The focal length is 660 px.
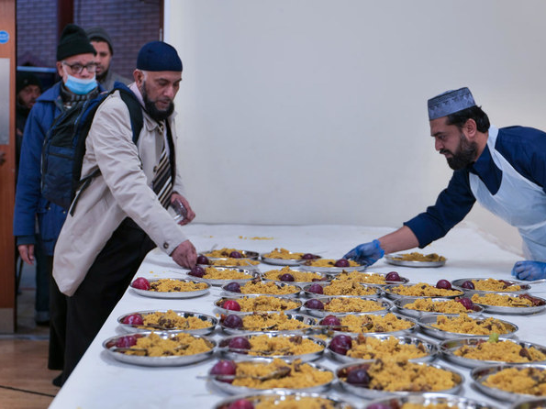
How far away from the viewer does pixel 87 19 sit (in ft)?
28.7

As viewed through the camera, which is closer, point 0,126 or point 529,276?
point 529,276

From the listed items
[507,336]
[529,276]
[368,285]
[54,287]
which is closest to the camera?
[507,336]

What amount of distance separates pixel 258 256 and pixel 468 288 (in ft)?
3.53

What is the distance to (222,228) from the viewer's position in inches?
175

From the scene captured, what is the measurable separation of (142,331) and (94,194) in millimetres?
1050

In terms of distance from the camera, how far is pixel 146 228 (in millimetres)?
2414

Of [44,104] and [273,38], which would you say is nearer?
[44,104]

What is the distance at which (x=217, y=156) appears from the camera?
16.5ft

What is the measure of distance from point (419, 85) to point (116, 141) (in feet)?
10.5

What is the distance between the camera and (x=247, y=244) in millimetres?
3683

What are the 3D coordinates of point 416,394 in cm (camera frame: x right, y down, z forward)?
(24, 32, 113)

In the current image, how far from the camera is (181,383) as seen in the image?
1290 mm

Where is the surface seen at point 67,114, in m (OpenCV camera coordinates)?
(-0.82, -0.36, 2.64)

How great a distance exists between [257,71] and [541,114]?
7.24ft

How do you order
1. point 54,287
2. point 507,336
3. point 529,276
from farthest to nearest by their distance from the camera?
point 54,287 > point 529,276 > point 507,336

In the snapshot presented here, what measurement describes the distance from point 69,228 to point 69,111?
48 centimetres

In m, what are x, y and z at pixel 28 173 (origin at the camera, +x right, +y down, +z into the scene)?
(-1.27, -0.16, 3.43)

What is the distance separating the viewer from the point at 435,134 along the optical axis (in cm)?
288

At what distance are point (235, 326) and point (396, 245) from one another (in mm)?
1692

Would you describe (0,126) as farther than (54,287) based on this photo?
Yes

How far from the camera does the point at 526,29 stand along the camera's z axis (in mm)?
5011

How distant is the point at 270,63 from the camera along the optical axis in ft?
16.4
